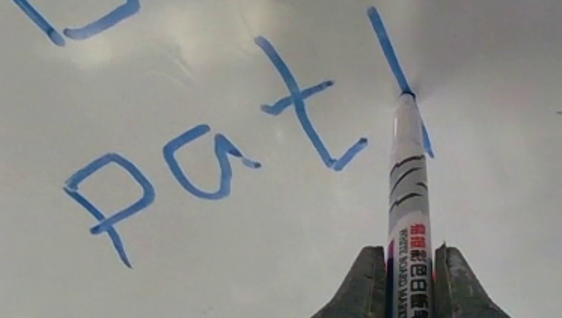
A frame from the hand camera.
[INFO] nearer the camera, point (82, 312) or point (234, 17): Point (234, 17).
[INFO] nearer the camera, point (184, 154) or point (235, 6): Point (235, 6).
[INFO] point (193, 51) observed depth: 18.7 cm.
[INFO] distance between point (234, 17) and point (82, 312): 13.0 cm.
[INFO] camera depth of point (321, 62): 18.9 cm.
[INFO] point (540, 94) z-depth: 19.5 cm.
